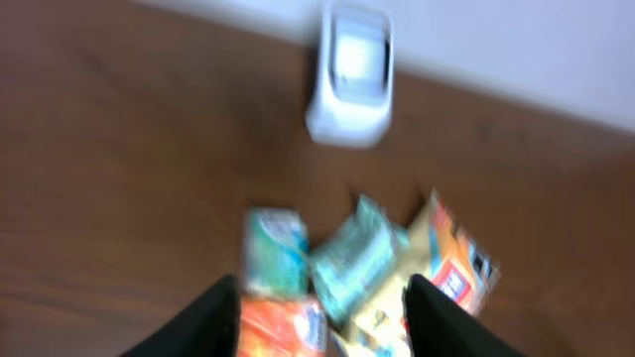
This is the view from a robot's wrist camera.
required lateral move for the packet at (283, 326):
Left.
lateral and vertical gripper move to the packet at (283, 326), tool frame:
Left 0.03 m, down 0.17 m.
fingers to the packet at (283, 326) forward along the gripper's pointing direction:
0.13 m.
